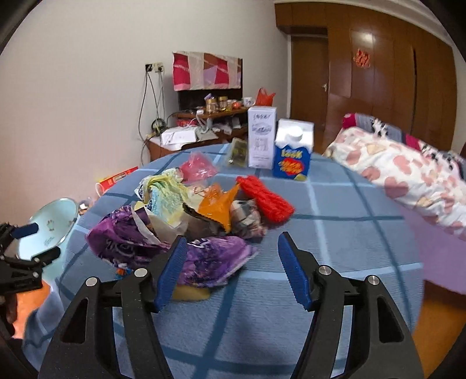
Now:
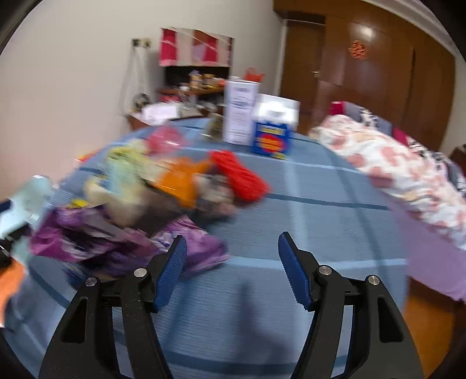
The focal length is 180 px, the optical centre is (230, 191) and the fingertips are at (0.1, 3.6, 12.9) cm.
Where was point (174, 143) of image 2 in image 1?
[203, 171]
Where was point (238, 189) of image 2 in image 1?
[266, 212]
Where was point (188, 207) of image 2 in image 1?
[223, 229]
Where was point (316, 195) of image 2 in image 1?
[336, 212]
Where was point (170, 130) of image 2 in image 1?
[199, 158]
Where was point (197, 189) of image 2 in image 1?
[230, 213]
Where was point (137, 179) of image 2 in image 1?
[177, 205]
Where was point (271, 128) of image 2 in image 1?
[291, 152]
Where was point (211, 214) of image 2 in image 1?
[243, 235]
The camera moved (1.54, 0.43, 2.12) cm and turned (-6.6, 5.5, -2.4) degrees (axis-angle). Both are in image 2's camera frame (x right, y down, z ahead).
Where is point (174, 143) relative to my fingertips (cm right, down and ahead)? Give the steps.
Same point in image 1: (203, 171)
Lens distortion: too large to triangulate
Depth ≈ 22.5 cm
Right of the camera ≈ -7.5 cm
Down from the camera ≈ -6.3 cm
From the fingertips = (right, down, depth) − fingertips = (-7.5, -6.3, 22.5) − (0.1, 3.6, 12.9) = (-7.6, -9.9, 9.6) cm
Between the fingers? no
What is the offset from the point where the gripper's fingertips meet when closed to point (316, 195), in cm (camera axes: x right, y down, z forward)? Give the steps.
Same point in image 1: (336, 212)
Lens distortion: too large to triangulate
Depth ≈ 24.9 cm
Right of the camera ≈ 12.8 cm
Down from the camera ≈ 0.6 cm
From the fingertips = (right, down, depth) − fingertips = (12.8, 0.6, 24.9) − (0.1, 3.6, 12.9) = (12.7, -3.0, 12.0) cm
Between the fingers? no
